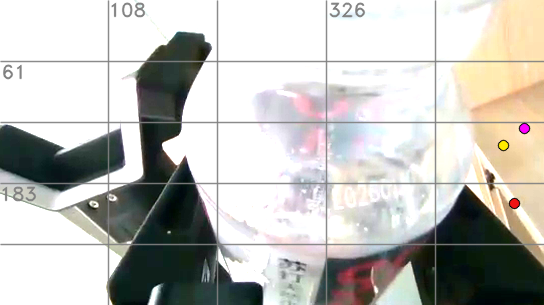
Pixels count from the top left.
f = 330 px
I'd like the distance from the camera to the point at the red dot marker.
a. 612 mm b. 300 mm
a. 612 mm
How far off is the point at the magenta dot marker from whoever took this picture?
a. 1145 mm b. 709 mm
b. 709 mm
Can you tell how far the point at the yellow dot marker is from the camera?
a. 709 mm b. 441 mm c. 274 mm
a. 709 mm
